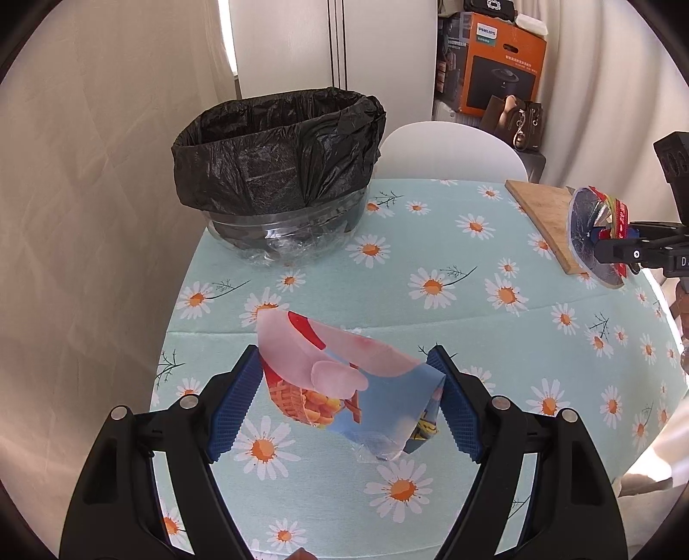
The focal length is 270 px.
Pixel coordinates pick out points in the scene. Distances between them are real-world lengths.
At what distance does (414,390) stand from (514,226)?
0.423 metres

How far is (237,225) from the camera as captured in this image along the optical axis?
0.852ft

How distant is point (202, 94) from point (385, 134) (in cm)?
94.4

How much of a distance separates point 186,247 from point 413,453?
2.381ft

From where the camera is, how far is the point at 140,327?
436 millimetres

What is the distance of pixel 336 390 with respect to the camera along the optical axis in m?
0.096

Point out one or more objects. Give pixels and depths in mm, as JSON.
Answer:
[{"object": "bin", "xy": [280, 172], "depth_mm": 210}, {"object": "blue daisy cloth", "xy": [431, 241], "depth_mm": 363}, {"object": "white chair", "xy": [453, 146], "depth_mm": 538}]

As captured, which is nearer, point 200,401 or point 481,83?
point 200,401

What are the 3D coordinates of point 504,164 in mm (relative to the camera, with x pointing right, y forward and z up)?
(395, 520, 284)

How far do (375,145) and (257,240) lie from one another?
0.162 meters

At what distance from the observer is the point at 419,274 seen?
32.7cm

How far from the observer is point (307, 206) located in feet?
0.811

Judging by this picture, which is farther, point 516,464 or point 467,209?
point 467,209

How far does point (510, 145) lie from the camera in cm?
85.8

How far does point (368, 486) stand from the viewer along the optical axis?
18.0 cm

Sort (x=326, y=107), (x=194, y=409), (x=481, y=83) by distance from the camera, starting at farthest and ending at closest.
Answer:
1. (x=481, y=83)
2. (x=326, y=107)
3. (x=194, y=409)

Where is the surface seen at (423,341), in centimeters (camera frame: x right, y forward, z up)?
(8.5, 26.8, -6.5)

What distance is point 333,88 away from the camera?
0.308 m
